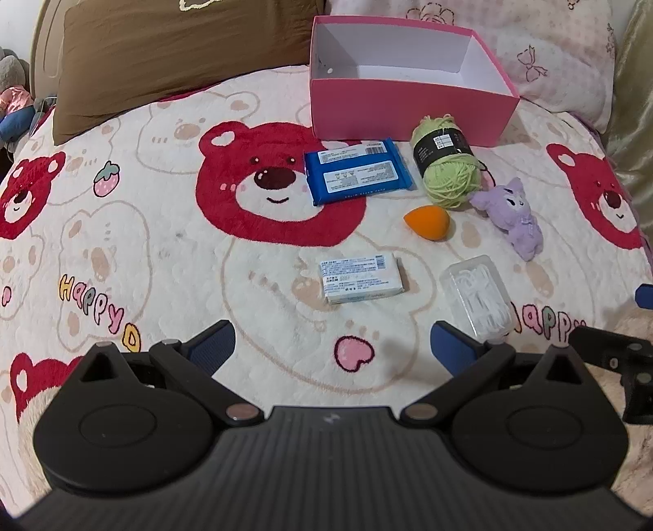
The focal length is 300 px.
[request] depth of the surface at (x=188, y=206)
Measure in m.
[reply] Looks like 0.373m.
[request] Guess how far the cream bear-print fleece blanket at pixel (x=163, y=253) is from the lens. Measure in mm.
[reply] It's 341mm away.
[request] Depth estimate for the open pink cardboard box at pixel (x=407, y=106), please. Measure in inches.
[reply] Somewhere near 13.9in.
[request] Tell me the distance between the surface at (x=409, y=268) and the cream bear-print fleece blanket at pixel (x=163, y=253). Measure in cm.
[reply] approx 29.7cm
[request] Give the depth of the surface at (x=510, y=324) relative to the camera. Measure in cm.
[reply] It's about 27.7cm away.
